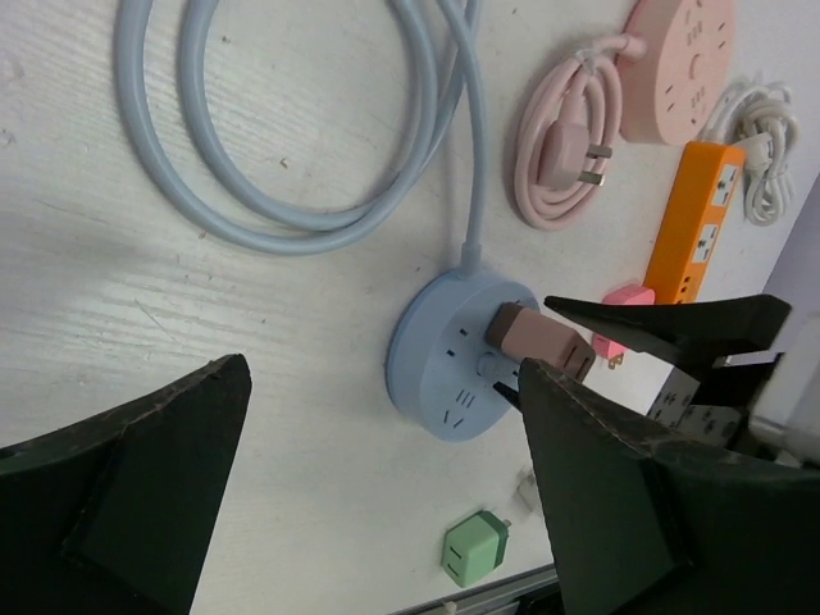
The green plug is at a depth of 37.4 centimetres.
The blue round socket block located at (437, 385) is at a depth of 26.7 centimetres.
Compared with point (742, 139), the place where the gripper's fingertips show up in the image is lower.
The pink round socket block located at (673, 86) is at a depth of 31.6 centimetres.
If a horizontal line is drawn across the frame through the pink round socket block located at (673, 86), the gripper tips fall below it.
